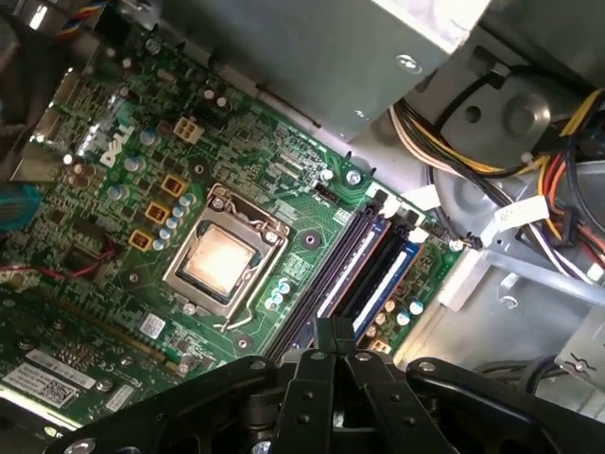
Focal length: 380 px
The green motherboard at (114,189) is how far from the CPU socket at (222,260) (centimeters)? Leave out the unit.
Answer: 7.1
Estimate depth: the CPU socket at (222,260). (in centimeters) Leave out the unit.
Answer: 21.4
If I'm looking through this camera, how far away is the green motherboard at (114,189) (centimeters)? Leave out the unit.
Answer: 20.4
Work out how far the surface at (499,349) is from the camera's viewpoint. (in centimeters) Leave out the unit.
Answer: 24.6
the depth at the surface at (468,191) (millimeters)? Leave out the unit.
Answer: 228
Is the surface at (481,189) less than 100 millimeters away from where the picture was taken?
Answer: No.
